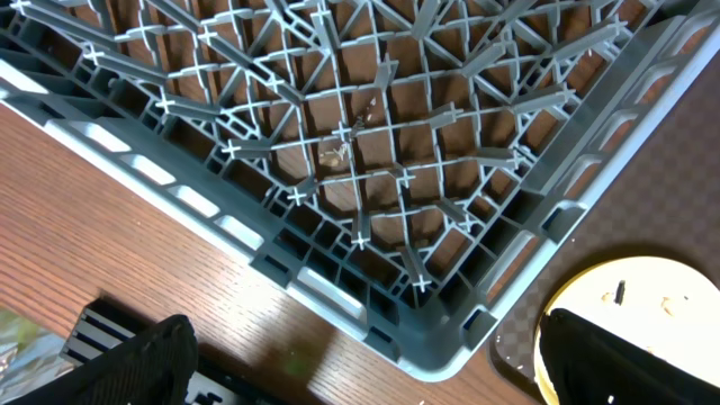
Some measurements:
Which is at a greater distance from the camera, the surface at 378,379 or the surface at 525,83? the surface at 378,379
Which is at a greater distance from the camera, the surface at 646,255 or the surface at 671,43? the surface at 646,255
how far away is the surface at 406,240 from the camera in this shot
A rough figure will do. 13 inches
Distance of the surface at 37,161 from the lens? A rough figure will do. 13 inches
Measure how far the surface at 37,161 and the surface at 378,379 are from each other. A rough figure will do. 15 inches
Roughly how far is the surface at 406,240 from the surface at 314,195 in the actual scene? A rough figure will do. 4 inches
